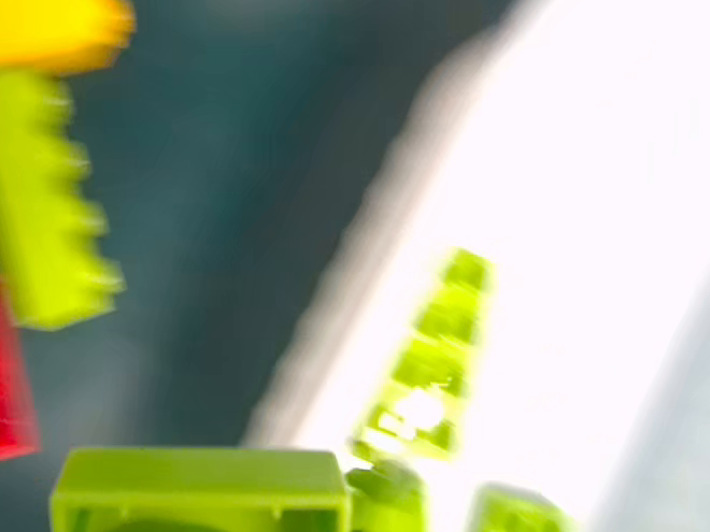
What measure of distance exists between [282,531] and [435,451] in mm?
181

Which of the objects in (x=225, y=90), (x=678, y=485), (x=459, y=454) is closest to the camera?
(x=225, y=90)

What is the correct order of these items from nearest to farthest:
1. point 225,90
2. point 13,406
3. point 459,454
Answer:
point 13,406
point 225,90
point 459,454

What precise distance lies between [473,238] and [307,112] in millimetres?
70

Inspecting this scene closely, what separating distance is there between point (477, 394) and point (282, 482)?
7.74 inches

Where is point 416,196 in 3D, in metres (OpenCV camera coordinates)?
(0.015, -0.017, 0.204)

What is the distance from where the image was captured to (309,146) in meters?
0.24

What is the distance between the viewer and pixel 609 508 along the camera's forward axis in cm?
28.8

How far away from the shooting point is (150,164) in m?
0.22

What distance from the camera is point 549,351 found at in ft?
0.91

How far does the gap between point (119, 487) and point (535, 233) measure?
219 millimetres

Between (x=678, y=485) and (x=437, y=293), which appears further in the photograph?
(x=678, y=485)

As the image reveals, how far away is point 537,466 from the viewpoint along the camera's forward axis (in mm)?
278

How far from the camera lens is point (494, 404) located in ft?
0.88

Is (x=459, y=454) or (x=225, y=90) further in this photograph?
(x=459, y=454)

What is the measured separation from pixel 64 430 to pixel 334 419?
8.3 centimetres

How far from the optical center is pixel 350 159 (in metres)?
0.24

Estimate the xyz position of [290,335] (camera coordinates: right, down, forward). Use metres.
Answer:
(-0.023, 0.022, 0.239)

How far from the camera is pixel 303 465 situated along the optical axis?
3.14 inches

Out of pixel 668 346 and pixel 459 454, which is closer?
pixel 459 454

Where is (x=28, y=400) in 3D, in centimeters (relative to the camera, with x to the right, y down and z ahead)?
(-9.9, 3.9, 20.5)

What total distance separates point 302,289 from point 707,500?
0.15 m

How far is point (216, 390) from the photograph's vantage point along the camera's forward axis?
0.23 meters
